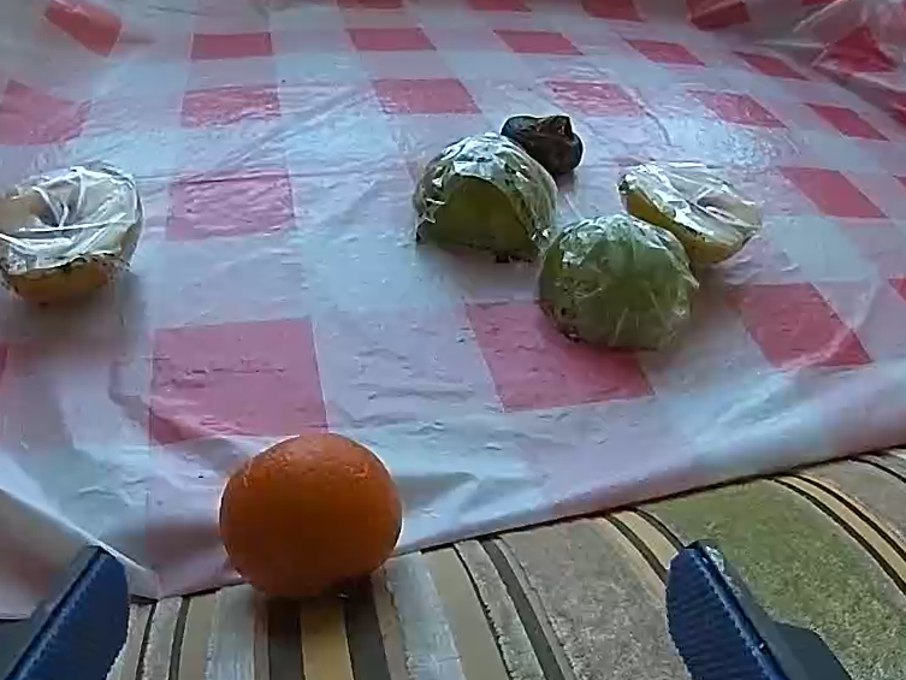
Would pulling the orange near x=309, y=513 toward the separate wrapped yellow fruit near x=63, y=234 mean dragging it to the left in the image?
yes
Which of the orange near x=309, y=513 or the yellow wrapped half fruit near x=692, y=210 could the wrist camera touch with a shorter straight move?
the orange
For a vector drawn from the separate wrapped yellow fruit near x=63, y=234 to the orange near x=309, y=513 in image coordinates, does its horizontal component point left or right?
right
Someone says the yellow wrapped half fruit near x=692, y=210 is farther from the camera than the orange near x=309, y=513. Are they right?
yes
